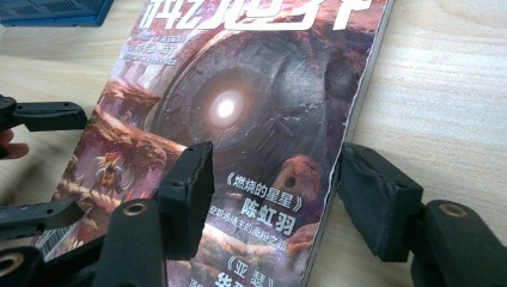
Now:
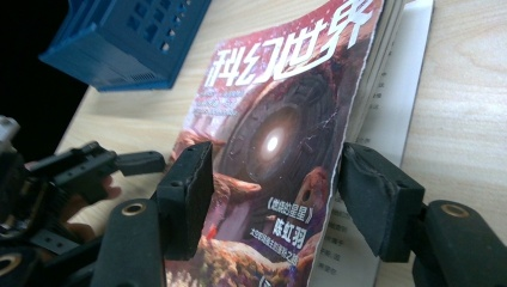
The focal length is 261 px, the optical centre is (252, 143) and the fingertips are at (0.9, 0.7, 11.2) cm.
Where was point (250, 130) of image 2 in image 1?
[193, 86]
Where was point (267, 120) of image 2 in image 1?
[216, 76]
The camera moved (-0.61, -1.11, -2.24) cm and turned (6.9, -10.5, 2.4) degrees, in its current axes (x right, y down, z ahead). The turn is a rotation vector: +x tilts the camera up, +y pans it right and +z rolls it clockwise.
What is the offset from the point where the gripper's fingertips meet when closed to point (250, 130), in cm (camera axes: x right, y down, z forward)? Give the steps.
Match in image 1: (193, 86)
Lens distortion: small
Without the rotation = (193, 86) rotated by (-6.9, 10.5, -2.4) degrees = (241, 121)
Disparity in x = 241 - 250 = -9 px, too small to triangulate
Depth by eye ≈ 18.9 cm
Right of the camera = (x - centre x) · depth / focal length = (250 - 252) · 18.9 / 261 = -0.1 cm
Down from the camera = (y - centre y) · depth / focal length = (130 - 143) · 18.9 / 261 = -0.9 cm
From the fingertips = (right, down, depth) - fingertips = (-0.1, -0.9, 18.9) - (0.9, 0.7, 11.2) = (-1.0, -1.6, 7.7) cm
If I closed now, would that point be between the fingertips? no
